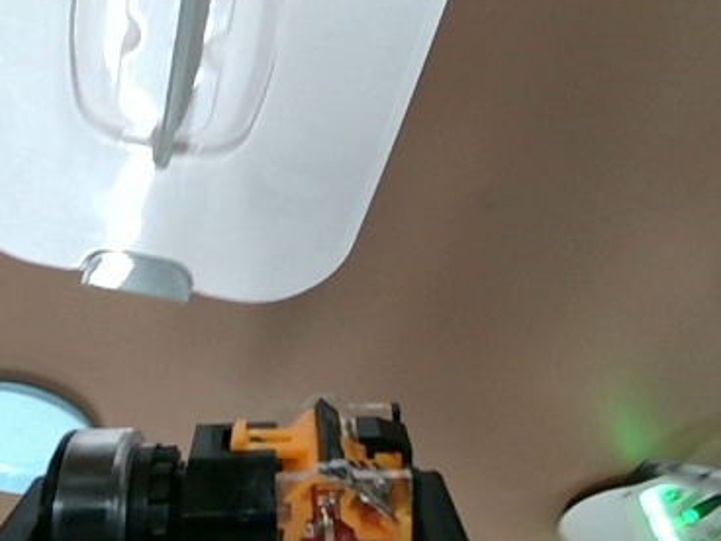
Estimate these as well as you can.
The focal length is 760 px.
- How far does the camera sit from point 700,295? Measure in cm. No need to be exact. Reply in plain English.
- 70 cm, roughly.
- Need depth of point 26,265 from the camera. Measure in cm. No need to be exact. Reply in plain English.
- Estimated at 64 cm.
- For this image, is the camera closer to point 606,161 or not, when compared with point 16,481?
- yes
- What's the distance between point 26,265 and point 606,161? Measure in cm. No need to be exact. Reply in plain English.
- Roughly 49 cm in a straight line.
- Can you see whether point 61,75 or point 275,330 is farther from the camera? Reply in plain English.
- It would be point 275,330.
